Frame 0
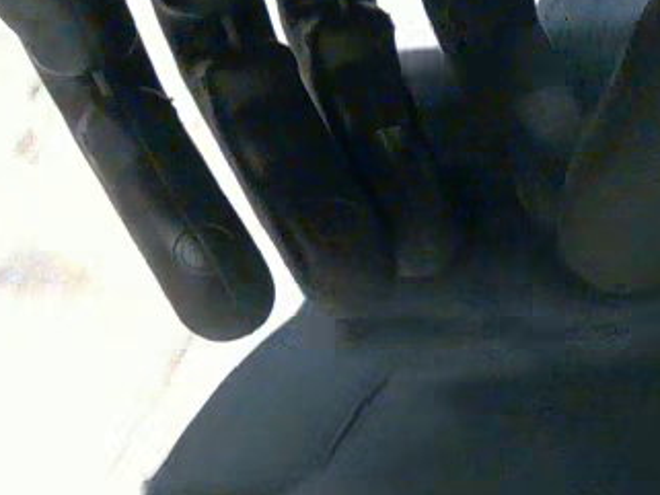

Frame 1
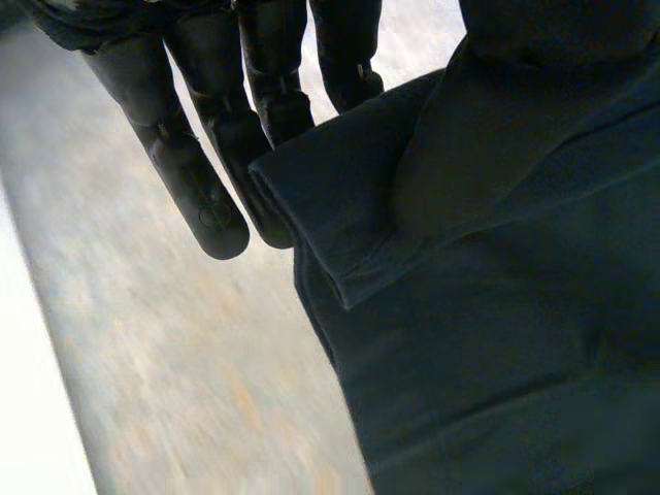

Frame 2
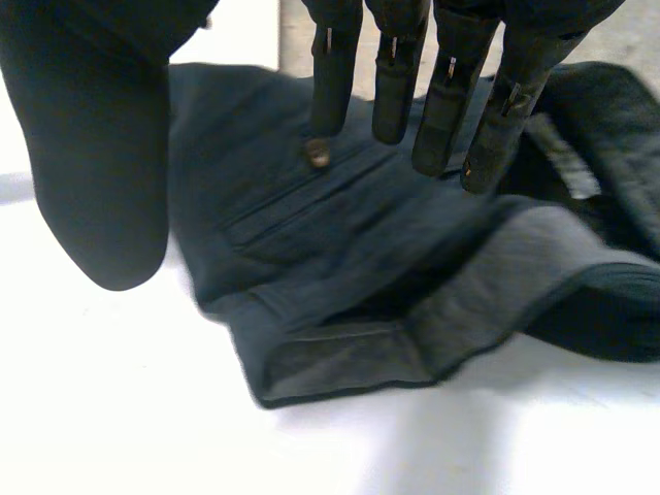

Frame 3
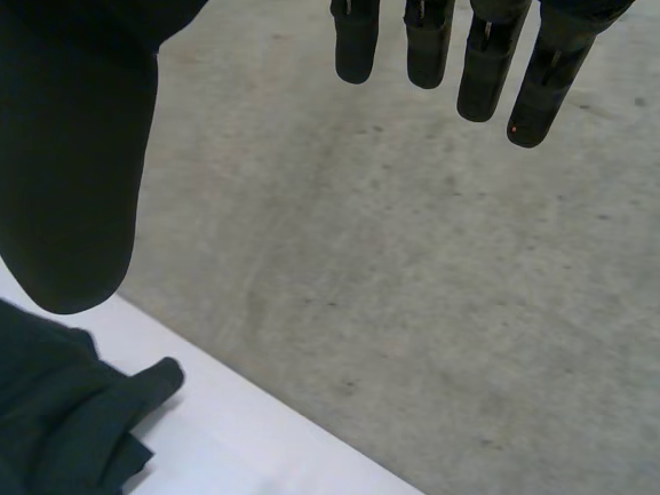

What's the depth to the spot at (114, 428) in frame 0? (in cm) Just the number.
50.4
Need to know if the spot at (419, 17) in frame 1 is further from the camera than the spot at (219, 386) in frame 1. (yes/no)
yes
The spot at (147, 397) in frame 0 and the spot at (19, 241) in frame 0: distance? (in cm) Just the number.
11.9
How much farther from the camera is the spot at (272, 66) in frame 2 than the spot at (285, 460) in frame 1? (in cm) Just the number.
42.1
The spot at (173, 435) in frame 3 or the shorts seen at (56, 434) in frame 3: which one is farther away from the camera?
spot at (173, 435) in frame 3
